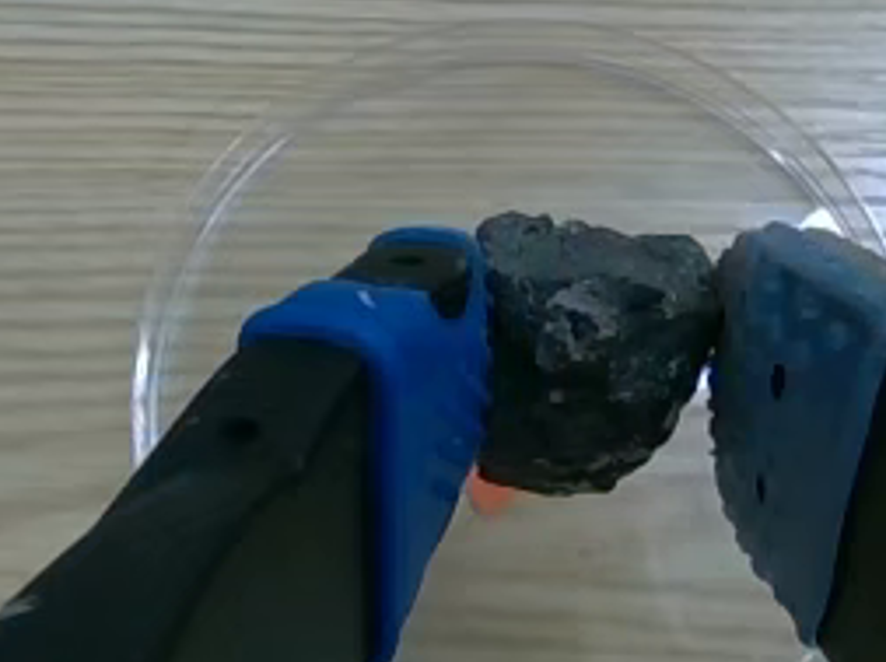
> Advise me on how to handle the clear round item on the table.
Hold it gently by its rim, since the thin transparent material looks easy to scratch or crack.
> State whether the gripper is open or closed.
Partly open, closed around an object
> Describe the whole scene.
A gripper with blue-covered black fingers holds a rough, dark, rock-like lump. Beneath it, a clear round dish sits on a pale wood-grain surface. A small orange-red spot is partly visible below the lump.
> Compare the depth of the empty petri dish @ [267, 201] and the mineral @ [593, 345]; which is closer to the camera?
mineral
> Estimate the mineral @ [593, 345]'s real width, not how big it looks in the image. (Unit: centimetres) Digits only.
2.4
